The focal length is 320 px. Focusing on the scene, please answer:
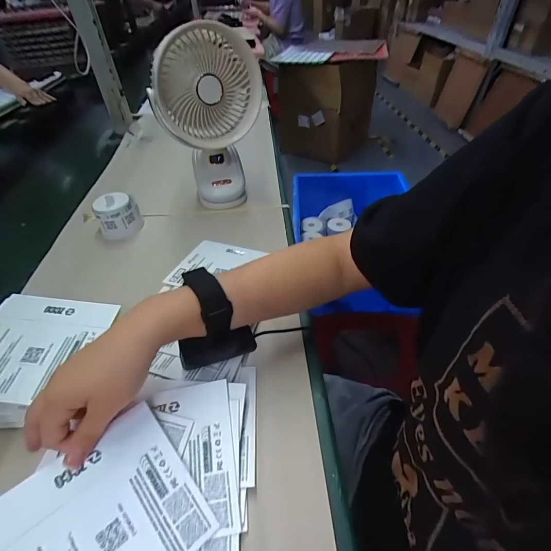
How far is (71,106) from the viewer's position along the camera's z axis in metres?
1.360

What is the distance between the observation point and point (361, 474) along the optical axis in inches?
14.47

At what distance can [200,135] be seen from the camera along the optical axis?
0.551 m

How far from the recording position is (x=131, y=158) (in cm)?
86.8

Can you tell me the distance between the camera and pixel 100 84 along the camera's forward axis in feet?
2.515

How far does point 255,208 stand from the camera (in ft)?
1.818

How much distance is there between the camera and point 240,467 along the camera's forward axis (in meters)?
0.262

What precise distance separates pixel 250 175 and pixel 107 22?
6.181ft

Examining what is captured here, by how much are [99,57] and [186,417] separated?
2.661ft

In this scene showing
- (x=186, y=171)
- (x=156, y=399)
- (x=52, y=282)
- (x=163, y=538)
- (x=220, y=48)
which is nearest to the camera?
(x=163, y=538)

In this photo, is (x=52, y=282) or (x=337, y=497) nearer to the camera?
(x=337, y=497)

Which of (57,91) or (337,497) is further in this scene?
(57,91)

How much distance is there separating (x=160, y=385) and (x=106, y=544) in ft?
0.371

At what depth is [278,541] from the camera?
236 millimetres

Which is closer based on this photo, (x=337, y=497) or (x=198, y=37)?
(x=337, y=497)

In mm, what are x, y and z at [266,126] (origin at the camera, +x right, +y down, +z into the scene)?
(-30, -490, 1053)

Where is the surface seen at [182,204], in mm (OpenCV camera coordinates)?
(-288, -220, 985)

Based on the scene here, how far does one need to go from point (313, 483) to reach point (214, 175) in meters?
0.468

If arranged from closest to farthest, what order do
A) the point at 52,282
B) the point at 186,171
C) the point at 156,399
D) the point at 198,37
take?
the point at 156,399 < the point at 198,37 < the point at 52,282 < the point at 186,171

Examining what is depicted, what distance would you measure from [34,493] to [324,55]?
2.291 m

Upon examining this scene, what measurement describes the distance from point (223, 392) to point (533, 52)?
2.695 metres

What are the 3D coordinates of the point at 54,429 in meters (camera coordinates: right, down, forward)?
(-0.158, 0.110, 0.228)

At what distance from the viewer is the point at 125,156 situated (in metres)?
0.862
